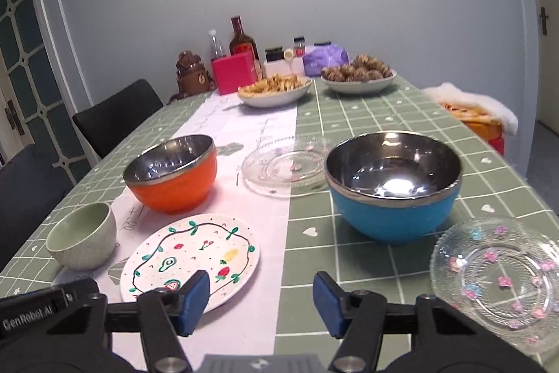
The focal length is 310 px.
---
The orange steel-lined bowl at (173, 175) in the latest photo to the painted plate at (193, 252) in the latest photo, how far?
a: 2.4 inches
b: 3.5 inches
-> b
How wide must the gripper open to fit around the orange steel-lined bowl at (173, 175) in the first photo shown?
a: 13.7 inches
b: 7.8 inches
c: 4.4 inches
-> c
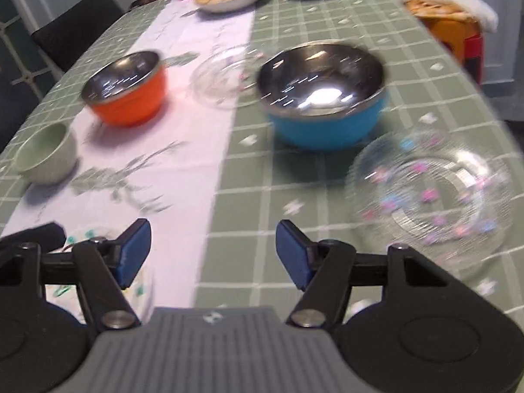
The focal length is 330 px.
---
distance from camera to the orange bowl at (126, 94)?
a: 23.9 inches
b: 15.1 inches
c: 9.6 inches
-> b
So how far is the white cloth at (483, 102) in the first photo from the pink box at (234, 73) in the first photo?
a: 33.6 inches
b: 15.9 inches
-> a
